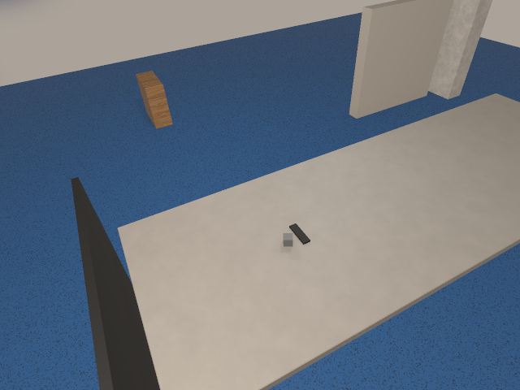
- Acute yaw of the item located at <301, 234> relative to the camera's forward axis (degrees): 25
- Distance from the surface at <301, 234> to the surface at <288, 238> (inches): 2.3
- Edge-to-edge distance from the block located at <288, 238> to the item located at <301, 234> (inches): 0.7
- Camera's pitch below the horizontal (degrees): 40
